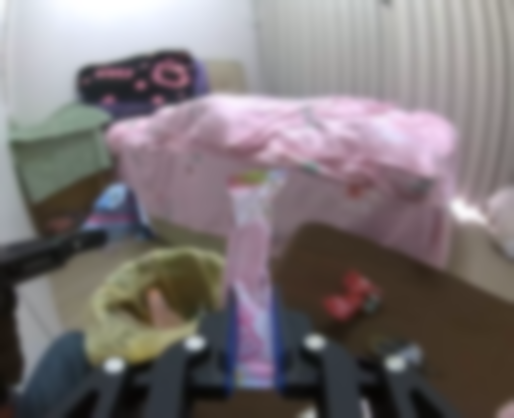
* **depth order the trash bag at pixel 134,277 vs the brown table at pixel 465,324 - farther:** trash bag
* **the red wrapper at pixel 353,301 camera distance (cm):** 28.9
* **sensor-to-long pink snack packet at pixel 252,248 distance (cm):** 11.6
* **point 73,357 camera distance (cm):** 26.8
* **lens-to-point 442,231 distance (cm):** 45.3
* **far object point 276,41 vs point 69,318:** point 276,41
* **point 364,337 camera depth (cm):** 26.7
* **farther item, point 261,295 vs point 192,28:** point 192,28
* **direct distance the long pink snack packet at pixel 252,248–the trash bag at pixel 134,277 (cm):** 36.9
